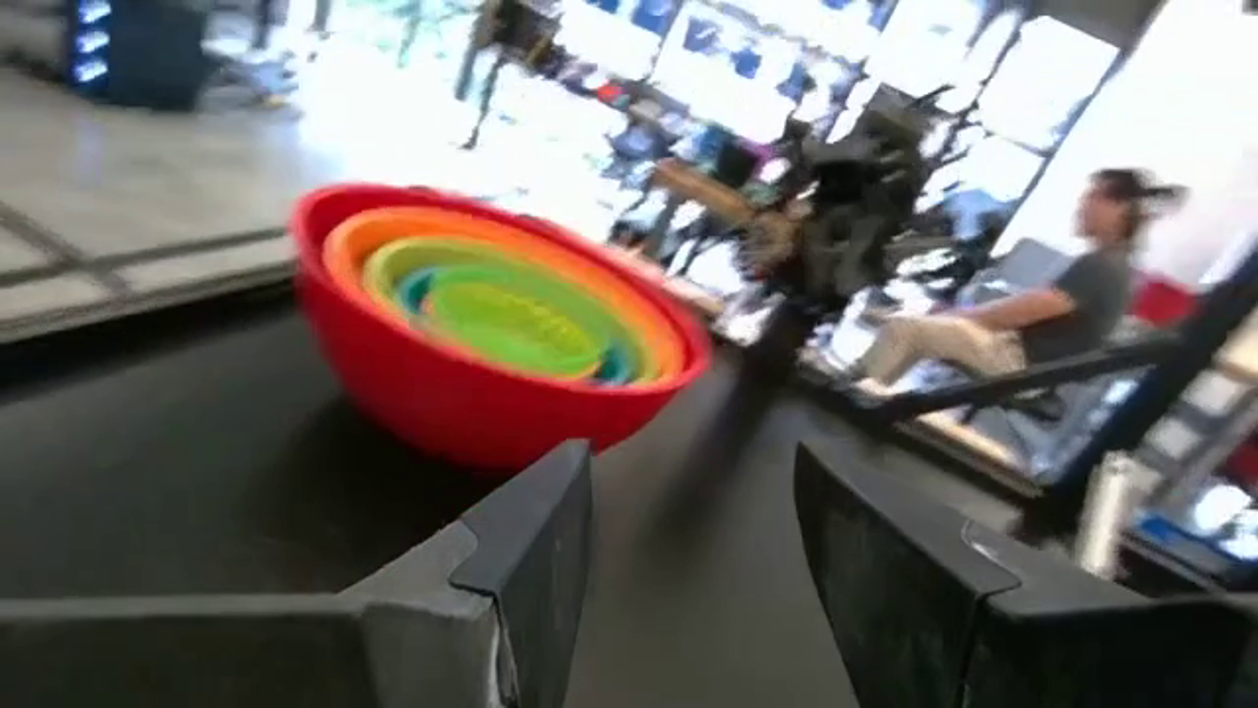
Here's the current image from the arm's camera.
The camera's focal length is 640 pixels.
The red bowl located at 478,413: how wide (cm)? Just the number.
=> 20.9
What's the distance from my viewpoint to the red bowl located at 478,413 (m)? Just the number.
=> 0.325
